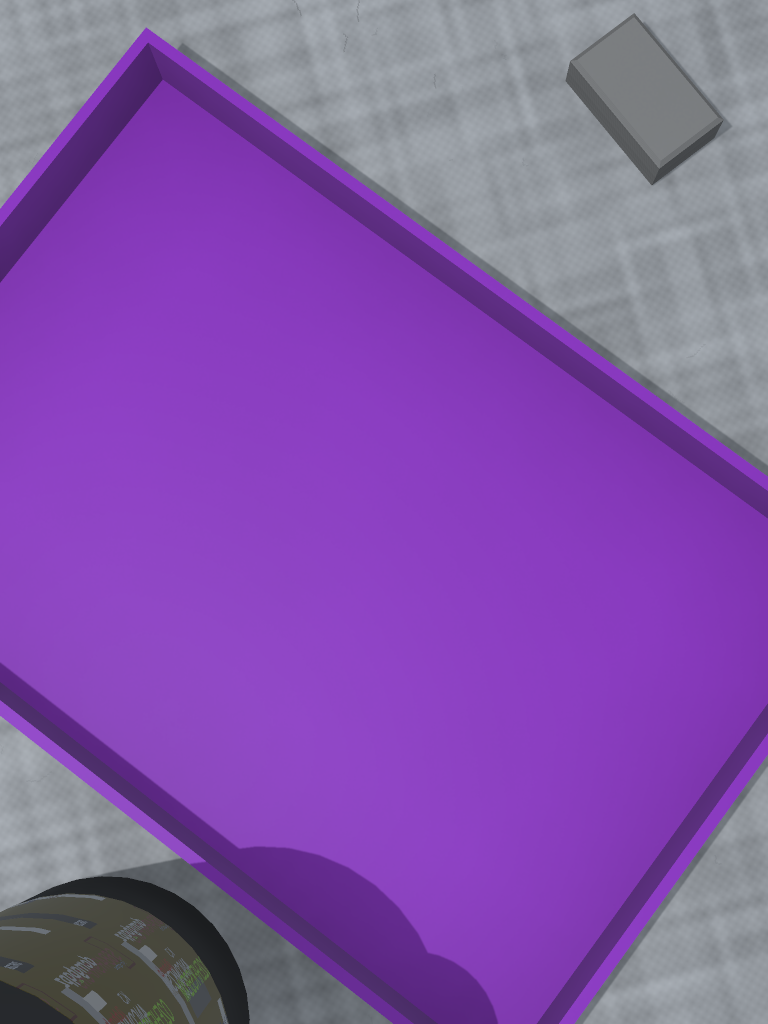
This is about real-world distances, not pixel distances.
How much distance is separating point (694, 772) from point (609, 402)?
0.101 m

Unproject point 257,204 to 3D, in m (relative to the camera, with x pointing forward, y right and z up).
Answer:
(0.430, -0.035, 0.085)

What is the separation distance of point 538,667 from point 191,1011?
0.132 metres

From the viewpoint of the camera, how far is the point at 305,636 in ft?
1.361

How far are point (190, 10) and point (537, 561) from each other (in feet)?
0.604

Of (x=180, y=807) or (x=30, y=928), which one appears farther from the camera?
(x=180, y=807)

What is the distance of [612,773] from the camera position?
1.341 feet

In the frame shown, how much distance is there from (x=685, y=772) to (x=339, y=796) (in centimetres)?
9.1

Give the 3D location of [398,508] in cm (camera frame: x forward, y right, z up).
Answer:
(41.9, 0.4, 0.1)

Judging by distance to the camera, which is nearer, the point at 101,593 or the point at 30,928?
the point at 30,928

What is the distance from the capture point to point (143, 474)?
1.382ft

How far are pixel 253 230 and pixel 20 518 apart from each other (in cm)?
10.1

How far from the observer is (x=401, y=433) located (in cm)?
42.1

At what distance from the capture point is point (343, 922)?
40.5 centimetres

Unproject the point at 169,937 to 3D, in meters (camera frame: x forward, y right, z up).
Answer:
(0.360, -0.050, -0.098)

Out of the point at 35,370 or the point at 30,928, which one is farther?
the point at 35,370

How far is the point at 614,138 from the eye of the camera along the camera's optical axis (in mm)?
431

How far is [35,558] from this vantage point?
0.419 meters

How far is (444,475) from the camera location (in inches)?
16.52

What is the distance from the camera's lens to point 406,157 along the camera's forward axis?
0.434m

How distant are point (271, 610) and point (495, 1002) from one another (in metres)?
0.117
